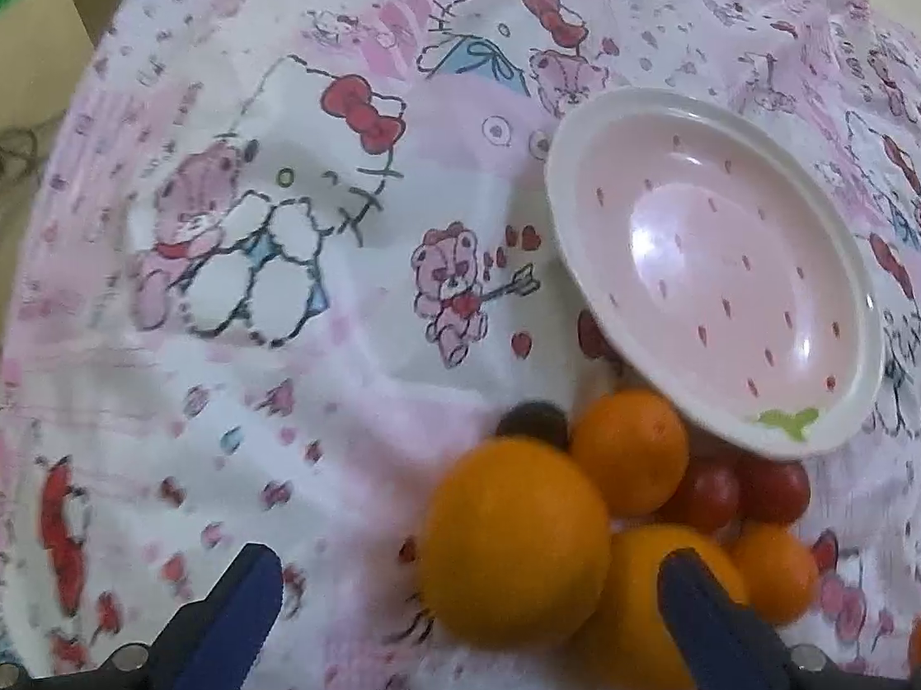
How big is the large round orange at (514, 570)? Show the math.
True size ≈ 5.8 cm
Opposite edges: (514, 438), (514, 647)
Apparent size = 647 - 438 = 209 px
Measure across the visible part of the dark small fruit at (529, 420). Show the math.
True size ≈ 2.3 cm
Opposite edges: (503, 414), (568, 429)
Apparent size = √((568 - 503)² + (429 - 414)²) = 67 px
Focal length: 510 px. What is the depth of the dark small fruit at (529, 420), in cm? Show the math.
Depth = focal length × true size / apparent size = 510 × 2.3 / 67 = 17.5 cm
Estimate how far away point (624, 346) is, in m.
0.166
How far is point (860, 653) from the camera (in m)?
0.169
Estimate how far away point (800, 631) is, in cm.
17.4
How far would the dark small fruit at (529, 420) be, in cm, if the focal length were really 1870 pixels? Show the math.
Depth = focal length × true size / apparent size = 1870 × 2.3 / 67 = 64.2 cm
